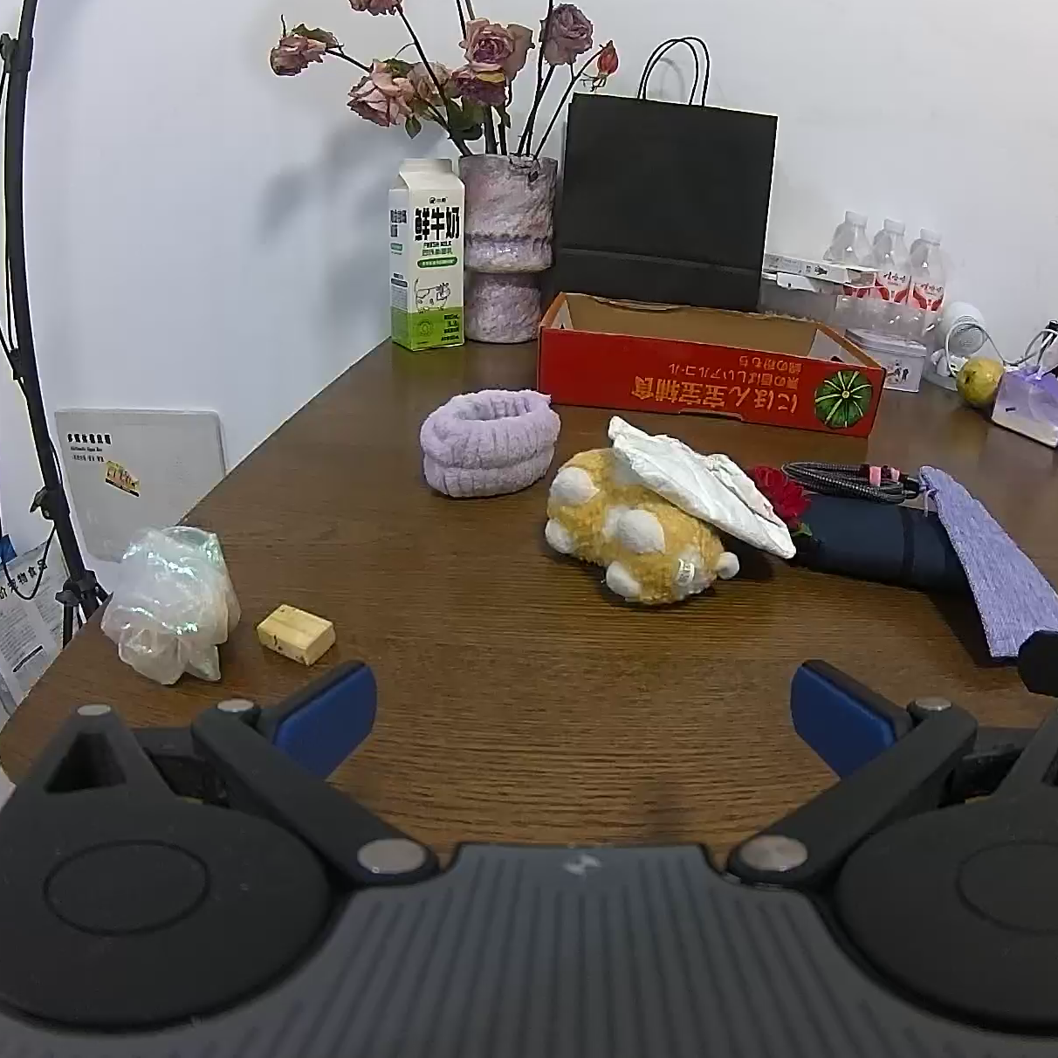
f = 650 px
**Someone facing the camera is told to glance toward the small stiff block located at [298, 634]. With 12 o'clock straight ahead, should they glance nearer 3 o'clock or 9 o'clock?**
3 o'clock

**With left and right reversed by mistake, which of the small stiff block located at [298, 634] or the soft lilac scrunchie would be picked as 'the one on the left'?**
the soft lilac scrunchie

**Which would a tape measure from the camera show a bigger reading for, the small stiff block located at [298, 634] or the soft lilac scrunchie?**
the soft lilac scrunchie

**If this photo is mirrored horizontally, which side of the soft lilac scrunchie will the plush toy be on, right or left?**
left

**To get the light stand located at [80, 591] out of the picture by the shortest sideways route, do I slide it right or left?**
left

